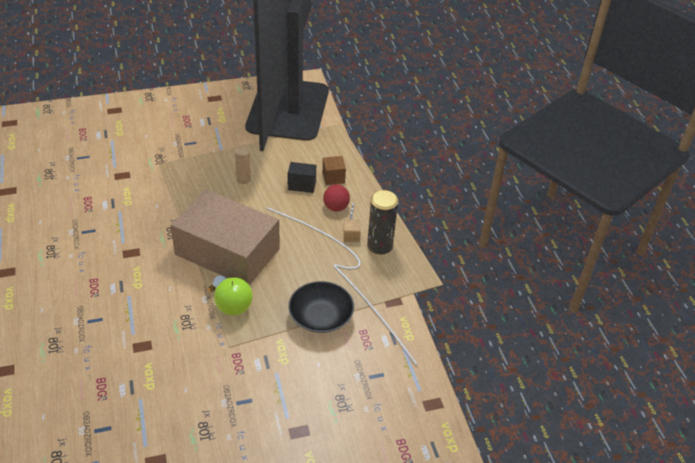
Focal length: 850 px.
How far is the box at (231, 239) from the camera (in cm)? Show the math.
Real span ≈ 19.7 cm
Edge pixels: (178, 217), (272, 256)
Span in pixels = √((272 − 178)² + (256 − 217)²) = 102 px
Distance = focal length × real span ÷ span in pixels = 850 × 19.7 ÷ 102 = 164.2 cm
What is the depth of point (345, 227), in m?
1.716
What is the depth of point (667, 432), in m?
2.411
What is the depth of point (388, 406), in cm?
146.3
